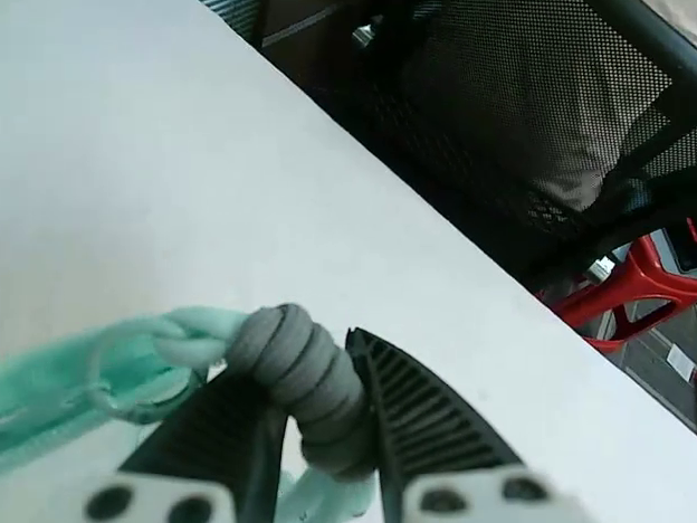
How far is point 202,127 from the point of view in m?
0.393

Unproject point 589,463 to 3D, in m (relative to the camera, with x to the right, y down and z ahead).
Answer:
(0.195, 0.163, 0.406)

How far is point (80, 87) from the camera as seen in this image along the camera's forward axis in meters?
0.368

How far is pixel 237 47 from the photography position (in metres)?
0.442

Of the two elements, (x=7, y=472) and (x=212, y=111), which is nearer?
(x=7, y=472)

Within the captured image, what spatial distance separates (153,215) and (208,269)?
0.173 feet

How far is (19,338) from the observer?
28.7 cm

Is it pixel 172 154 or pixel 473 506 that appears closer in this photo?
pixel 473 506

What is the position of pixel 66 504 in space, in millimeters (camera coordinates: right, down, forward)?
(-39, 34, 71)

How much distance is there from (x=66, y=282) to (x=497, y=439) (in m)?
0.295

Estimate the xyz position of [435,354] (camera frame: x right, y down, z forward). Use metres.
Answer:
(0.067, 0.072, 0.389)

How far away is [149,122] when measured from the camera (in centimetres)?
37.7

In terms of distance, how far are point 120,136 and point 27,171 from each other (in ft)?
0.209

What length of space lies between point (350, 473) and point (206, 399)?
3.7 centimetres

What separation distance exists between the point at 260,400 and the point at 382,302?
29.2 cm

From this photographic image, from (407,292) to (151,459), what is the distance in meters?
0.330

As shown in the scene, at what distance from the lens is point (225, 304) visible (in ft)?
1.118

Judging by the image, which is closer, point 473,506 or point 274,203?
point 473,506

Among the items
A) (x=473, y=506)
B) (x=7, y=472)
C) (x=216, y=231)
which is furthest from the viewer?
(x=216, y=231)

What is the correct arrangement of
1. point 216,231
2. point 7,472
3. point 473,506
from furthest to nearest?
point 216,231 > point 7,472 > point 473,506

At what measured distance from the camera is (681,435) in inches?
18.18

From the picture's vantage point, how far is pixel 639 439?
43.8 centimetres

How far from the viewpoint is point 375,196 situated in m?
0.432
